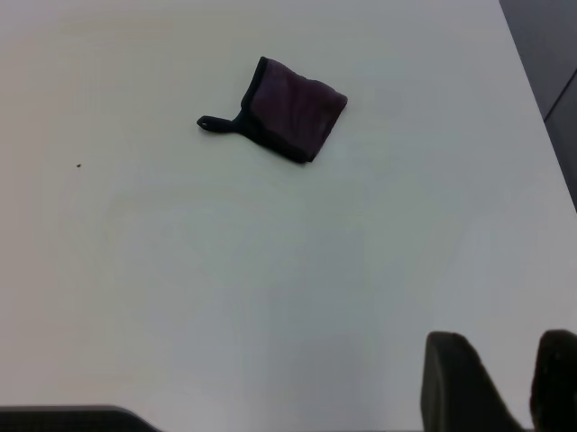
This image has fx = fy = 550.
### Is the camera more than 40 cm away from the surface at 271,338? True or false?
true

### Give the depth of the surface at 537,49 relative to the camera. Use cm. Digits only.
93.3

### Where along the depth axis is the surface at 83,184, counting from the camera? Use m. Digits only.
0.562

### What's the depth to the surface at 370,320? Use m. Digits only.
0.502

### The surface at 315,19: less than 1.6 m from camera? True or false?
true

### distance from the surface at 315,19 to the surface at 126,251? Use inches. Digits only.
15.7

